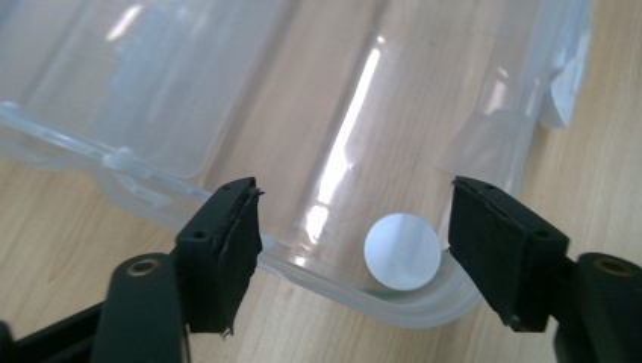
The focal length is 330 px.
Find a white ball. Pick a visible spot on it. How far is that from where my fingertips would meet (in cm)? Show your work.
Where the fingertips would meet: pixel (349, 203), depth ≈ 11.4 cm
White ball: pixel (402, 251), depth ≈ 22.0 cm
Ahead = object depth − fingertip depth = 22.0 − 11.4 = 10.6 cm
Right of the fingertips ≈ 4.5 cm
Down from the fingertips ≈ 4.0 cm
Distance = √(ahead² + right² + down²) = √(10.6² + 4.5² + 4.0²) = 12.2 cm
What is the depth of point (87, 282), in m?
0.24
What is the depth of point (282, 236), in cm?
23.6
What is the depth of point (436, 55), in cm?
25.4
